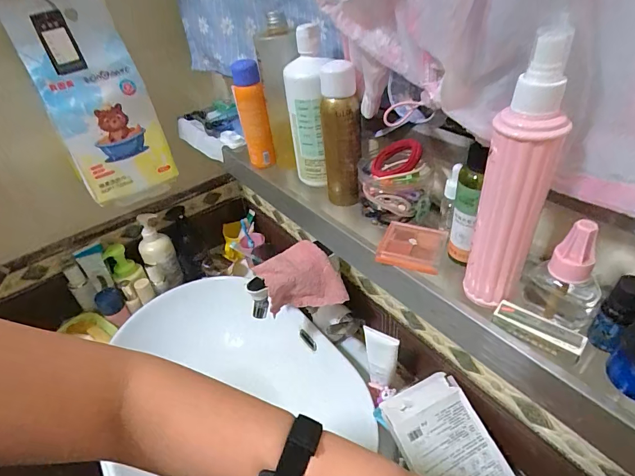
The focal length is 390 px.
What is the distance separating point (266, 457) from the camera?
291 millimetres

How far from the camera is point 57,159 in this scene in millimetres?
716

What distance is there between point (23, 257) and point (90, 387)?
0.65 metres

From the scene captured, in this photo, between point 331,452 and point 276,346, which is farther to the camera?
point 276,346

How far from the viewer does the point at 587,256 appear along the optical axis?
0.27 meters

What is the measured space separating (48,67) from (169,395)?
575mm

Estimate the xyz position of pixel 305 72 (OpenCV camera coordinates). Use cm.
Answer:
(-1.4, -19.9, 46.5)

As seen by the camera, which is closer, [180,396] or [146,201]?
[180,396]

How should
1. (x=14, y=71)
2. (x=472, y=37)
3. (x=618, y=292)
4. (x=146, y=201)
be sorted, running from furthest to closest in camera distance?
1. (x=146, y=201)
2. (x=14, y=71)
3. (x=618, y=292)
4. (x=472, y=37)

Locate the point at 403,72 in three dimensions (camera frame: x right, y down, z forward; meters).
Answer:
(0.075, -0.144, 0.336)

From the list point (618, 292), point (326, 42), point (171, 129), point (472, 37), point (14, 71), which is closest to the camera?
point (472, 37)

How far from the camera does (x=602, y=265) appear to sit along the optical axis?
1.097 ft

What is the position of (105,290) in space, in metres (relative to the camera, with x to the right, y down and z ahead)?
(-0.461, 0.114, 0.840)

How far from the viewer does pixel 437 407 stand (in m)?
0.57

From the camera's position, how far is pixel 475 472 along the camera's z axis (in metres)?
0.54

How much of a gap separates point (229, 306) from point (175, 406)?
588 millimetres

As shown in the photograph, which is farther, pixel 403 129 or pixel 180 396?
pixel 403 129

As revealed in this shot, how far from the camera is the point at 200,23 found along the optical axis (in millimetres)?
666

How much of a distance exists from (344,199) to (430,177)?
4.36 inches

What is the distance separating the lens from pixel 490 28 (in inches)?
9.29

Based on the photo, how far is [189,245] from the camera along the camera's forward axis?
987 millimetres

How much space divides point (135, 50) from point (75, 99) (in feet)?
0.90

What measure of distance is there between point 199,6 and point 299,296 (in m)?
0.52
